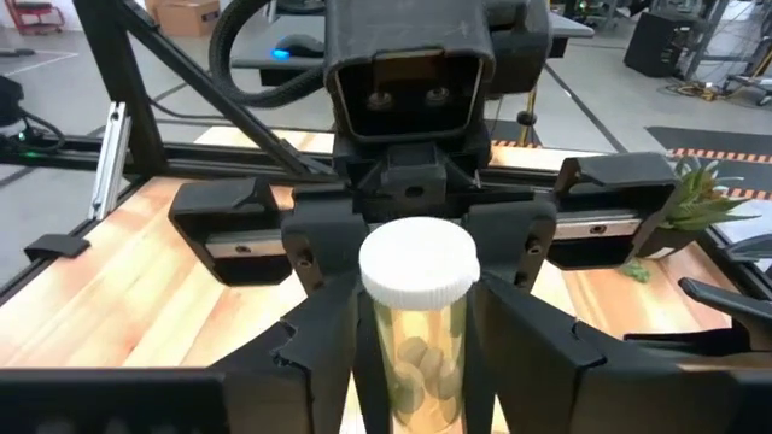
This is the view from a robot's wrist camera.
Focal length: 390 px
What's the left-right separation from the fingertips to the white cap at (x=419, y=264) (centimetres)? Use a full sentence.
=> The lateral move that lines the hand up with the white cap at (x=419, y=264) is 0.3 centimeters left.
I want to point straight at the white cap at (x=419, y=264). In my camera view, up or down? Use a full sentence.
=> To point right at the white cap at (x=419, y=264), the image-frame shift for the gripper is up.
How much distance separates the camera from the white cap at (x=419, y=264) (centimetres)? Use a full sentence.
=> Looking through the camera, the white cap at (x=419, y=264) is about 8.1 centimeters away.
